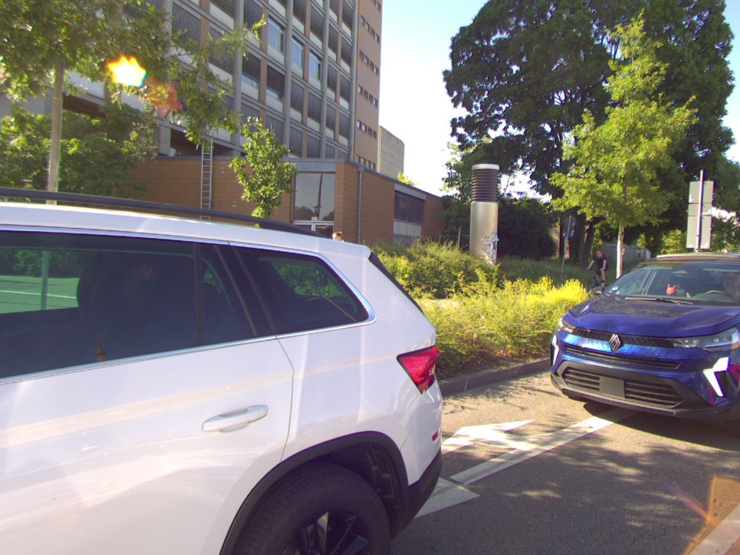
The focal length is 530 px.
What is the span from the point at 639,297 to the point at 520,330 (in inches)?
90.5

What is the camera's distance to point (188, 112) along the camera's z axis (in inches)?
174

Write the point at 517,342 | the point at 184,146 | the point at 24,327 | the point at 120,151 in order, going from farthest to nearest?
1. the point at 184,146
2. the point at 120,151
3. the point at 517,342
4. the point at 24,327

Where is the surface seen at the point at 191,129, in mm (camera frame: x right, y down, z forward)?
(-1529, -1226, 4475)

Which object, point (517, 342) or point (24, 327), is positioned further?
point (517, 342)

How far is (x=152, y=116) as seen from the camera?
4760mm

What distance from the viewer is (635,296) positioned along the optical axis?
5530 mm

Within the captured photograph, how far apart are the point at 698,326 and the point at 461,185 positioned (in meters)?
18.4

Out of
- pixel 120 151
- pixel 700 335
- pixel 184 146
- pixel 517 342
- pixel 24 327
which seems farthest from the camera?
pixel 184 146

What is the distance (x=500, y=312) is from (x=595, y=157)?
5046 mm

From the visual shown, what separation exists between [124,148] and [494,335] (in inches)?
738

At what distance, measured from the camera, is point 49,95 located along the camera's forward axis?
4.30 metres

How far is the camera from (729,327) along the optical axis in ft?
14.4

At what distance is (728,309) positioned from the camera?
15.4 feet

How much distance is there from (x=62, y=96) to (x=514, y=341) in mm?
6112

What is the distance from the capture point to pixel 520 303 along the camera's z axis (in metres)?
8.86

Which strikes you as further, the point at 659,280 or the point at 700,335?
the point at 659,280

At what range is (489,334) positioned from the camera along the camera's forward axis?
7.14 metres

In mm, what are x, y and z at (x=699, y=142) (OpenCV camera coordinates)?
(18102, -7133, 28474)

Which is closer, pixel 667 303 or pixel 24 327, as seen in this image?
pixel 24 327

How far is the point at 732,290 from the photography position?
5889 mm

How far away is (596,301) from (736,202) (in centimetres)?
1692

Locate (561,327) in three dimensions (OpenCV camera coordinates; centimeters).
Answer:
(198, 50, 544)
